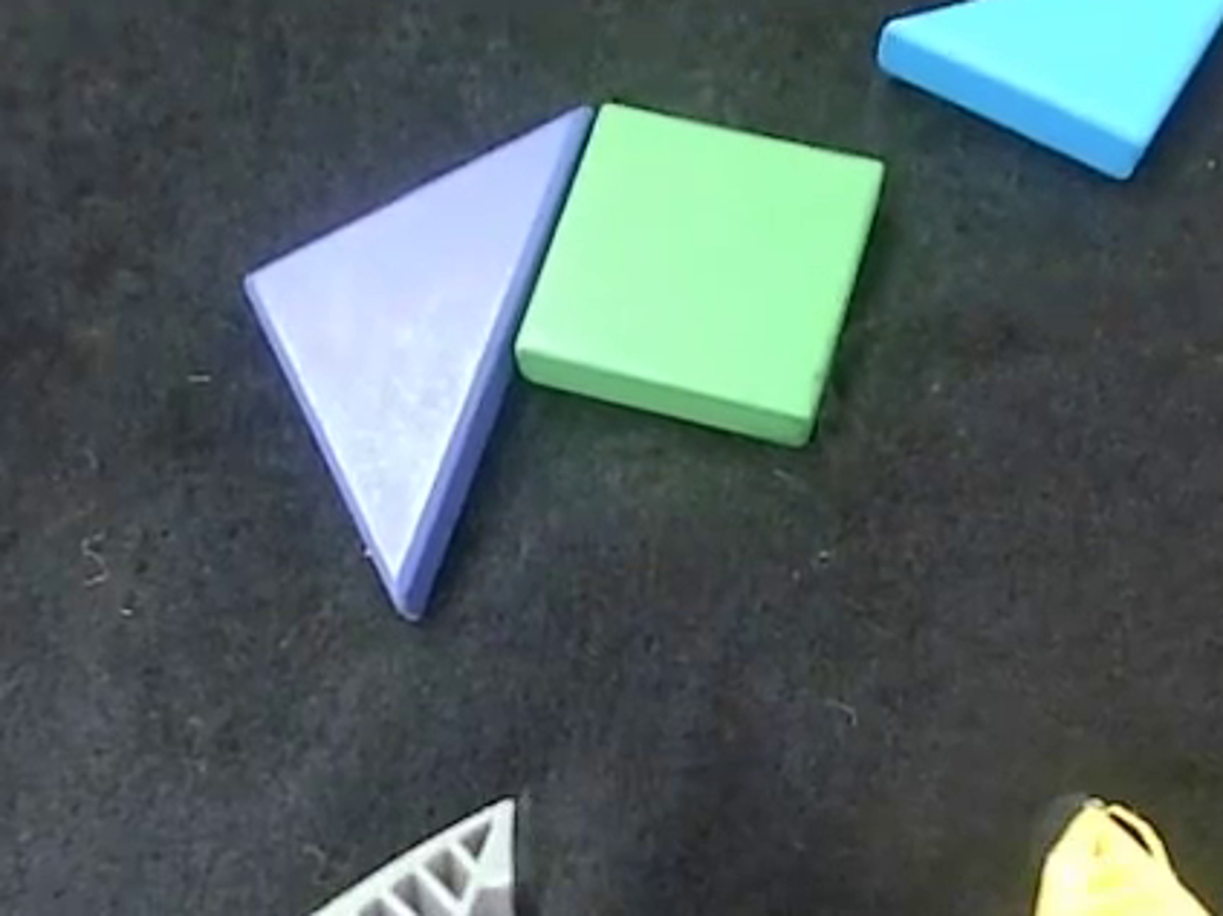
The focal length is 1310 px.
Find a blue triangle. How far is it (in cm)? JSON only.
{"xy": [388, 316], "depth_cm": 16.3}
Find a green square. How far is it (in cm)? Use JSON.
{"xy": [698, 273], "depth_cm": 15.9}
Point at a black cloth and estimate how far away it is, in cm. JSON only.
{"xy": [67, 697], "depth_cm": 16.4}
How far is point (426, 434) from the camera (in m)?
0.160
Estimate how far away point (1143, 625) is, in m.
0.155
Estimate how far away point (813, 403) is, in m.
0.156
